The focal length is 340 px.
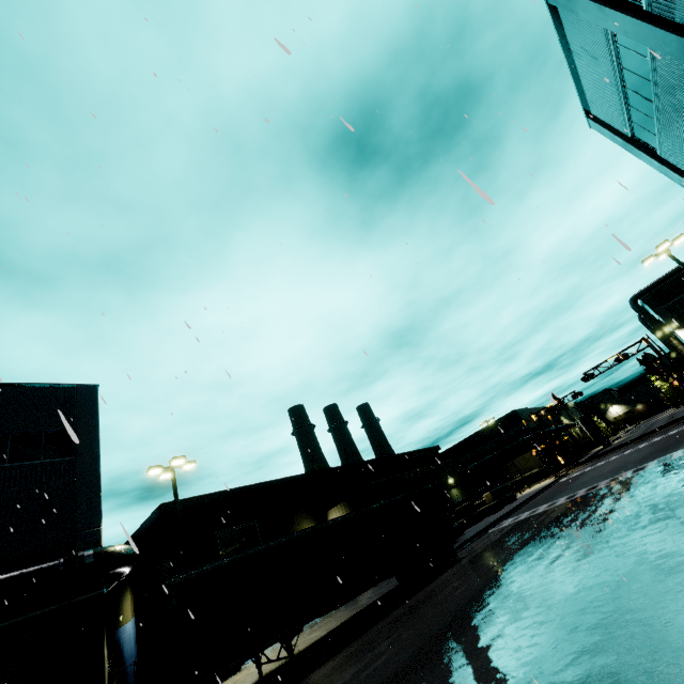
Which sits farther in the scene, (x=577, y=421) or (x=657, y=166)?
(x=577, y=421)

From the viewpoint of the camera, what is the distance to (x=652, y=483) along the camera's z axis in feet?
48.9

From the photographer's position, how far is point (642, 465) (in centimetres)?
2134

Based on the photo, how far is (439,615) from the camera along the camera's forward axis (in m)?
10.7

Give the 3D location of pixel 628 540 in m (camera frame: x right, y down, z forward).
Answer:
(7.81, 5.40, 9.31)

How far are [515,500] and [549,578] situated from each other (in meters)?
32.6

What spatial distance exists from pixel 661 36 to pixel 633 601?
44.8 ft

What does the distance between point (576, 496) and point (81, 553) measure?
2642 centimetres

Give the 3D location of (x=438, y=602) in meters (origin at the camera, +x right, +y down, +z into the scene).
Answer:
(3.47, 9.33, 12.27)

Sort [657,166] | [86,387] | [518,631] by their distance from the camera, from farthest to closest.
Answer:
[86,387], [657,166], [518,631]

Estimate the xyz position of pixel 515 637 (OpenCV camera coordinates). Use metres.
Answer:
(3.49, 5.94, 6.87)

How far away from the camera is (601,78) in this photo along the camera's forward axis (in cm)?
1370

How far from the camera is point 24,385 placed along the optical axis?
16922 millimetres

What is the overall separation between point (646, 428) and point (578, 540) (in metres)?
75.6

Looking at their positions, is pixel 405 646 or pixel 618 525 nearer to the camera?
pixel 405 646

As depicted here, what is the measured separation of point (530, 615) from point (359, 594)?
1727 centimetres

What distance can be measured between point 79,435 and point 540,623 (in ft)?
65.0

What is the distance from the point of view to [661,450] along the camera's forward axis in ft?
79.5

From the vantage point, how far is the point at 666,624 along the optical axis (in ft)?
16.6

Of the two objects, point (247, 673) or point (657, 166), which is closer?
point (247, 673)

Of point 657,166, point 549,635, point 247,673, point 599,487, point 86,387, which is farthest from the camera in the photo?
point 599,487

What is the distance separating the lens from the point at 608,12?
10047mm

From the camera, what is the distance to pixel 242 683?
12.8m
